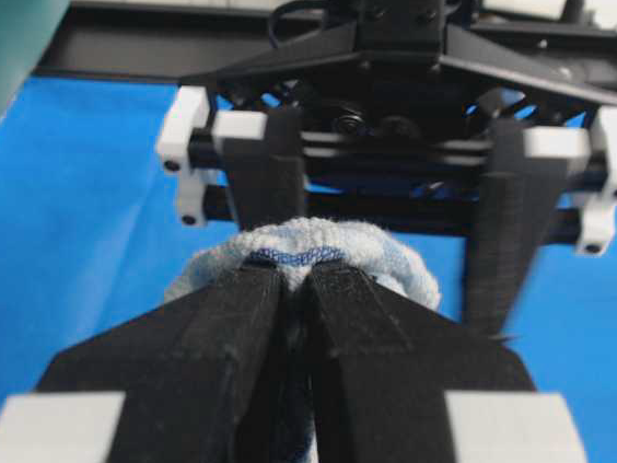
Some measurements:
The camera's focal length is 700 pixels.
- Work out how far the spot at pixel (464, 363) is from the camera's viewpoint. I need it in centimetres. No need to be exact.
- 9 centimetres.
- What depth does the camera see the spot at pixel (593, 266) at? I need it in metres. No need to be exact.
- 0.54 metres.
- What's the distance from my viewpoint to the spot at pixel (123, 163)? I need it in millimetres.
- 623 millimetres.
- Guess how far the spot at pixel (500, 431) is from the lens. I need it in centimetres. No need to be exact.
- 7 centimetres.
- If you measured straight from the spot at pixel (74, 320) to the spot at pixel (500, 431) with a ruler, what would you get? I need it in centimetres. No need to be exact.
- 45 centimetres.
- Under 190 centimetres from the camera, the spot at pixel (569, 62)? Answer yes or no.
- Yes.
